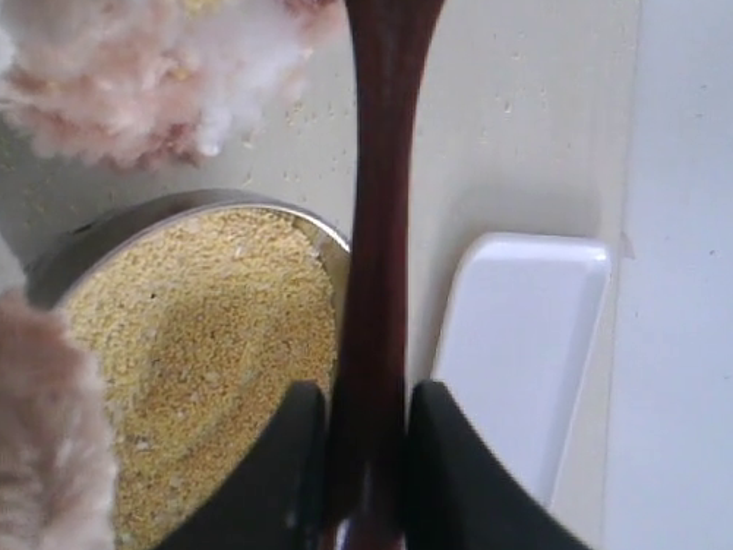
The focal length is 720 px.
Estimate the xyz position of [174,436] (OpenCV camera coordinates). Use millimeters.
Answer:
(-62, 52, 238)

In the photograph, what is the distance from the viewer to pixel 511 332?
454 millimetres

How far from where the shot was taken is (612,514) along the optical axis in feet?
2.24

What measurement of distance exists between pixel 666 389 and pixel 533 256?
0.719 feet

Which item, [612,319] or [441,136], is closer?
[441,136]

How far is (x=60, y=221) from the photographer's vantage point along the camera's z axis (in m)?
0.23

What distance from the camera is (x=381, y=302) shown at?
0.10 metres

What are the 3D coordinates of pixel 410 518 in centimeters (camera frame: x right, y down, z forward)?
(0.6, 3.5, 10.6)

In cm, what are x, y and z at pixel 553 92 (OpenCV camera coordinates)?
(11.0, -10.7, 42.1)

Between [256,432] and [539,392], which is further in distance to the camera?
[539,392]

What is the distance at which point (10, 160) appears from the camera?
21.1cm

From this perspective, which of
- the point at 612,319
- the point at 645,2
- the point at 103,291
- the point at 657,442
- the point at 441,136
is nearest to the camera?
the point at 103,291

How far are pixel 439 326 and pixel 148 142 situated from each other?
0.833ft

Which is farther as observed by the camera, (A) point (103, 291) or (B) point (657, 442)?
(B) point (657, 442)

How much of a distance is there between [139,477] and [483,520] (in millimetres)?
176

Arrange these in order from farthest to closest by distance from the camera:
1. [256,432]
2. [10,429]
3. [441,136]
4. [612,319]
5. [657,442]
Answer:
[657,442] > [612,319] > [441,136] > [256,432] > [10,429]

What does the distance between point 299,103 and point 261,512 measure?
227 mm

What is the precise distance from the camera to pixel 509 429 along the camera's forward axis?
19.16 inches

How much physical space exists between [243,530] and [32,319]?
62mm

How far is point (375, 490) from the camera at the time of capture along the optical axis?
10.2cm

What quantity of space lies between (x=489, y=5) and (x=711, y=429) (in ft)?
1.28

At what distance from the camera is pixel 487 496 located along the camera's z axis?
0.08 metres

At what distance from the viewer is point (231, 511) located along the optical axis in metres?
0.08
